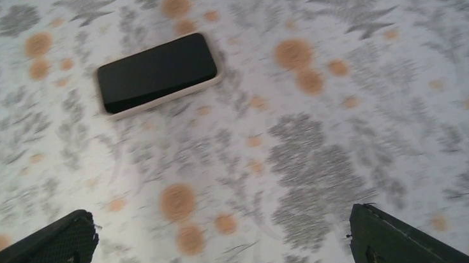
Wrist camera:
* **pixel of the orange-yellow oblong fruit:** no orange-yellow oblong fruit in this image
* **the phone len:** 14.9 cm
